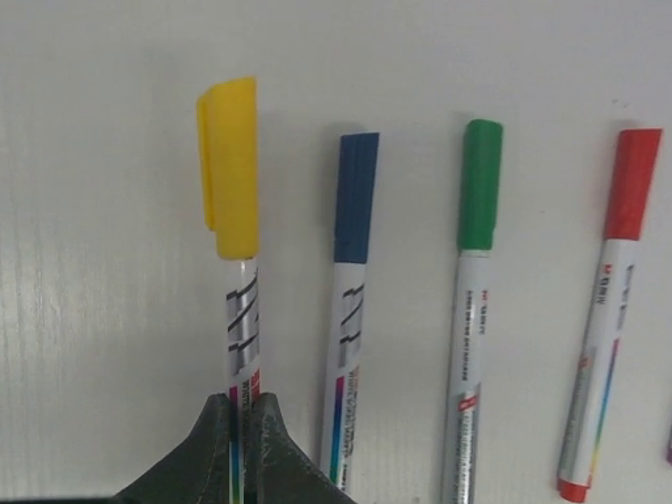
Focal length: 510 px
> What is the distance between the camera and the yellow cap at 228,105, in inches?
4 inches.
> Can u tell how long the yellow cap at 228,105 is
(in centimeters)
4 centimeters.
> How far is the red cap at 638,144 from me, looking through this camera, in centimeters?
18 centimeters.
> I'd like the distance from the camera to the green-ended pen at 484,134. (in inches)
6 inches.
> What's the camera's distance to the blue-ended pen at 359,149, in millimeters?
153 millimeters.
